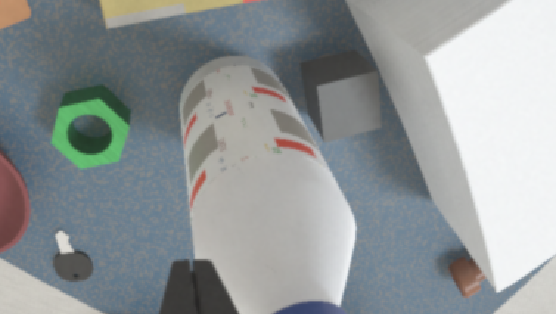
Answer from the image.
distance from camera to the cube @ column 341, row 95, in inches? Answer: 10.5 in
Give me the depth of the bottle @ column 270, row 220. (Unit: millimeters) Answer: 166 mm
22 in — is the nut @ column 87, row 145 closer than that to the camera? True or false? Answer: true
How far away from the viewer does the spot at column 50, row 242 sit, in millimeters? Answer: 316 mm
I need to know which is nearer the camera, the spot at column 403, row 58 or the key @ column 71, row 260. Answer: the spot at column 403, row 58
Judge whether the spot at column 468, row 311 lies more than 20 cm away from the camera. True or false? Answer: true
